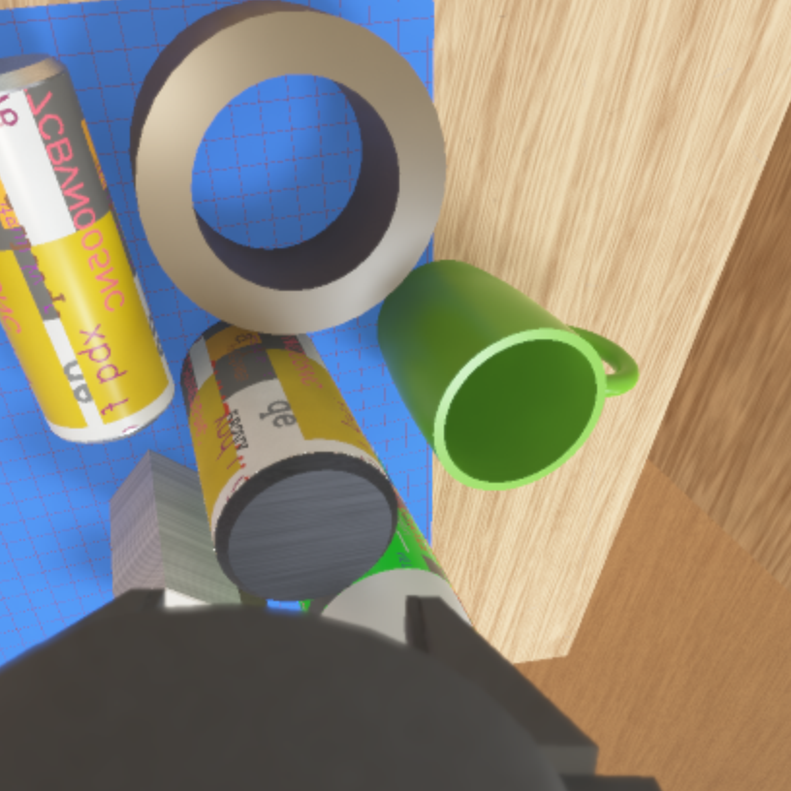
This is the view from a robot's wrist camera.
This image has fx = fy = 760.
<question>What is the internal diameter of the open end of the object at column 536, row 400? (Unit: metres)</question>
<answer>about 0.066 meters</answer>
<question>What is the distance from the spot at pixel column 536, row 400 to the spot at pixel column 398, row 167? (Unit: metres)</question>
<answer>about 0.126 meters</answer>
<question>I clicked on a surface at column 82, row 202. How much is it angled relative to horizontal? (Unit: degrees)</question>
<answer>about 44 deg</answer>
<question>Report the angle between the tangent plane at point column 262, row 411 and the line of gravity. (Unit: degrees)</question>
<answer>about 0 deg</answer>
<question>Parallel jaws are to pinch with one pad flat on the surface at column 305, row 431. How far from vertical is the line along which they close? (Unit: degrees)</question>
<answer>about 90 deg</answer>
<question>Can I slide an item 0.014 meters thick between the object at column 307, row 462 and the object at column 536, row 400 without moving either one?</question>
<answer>yes</answer>
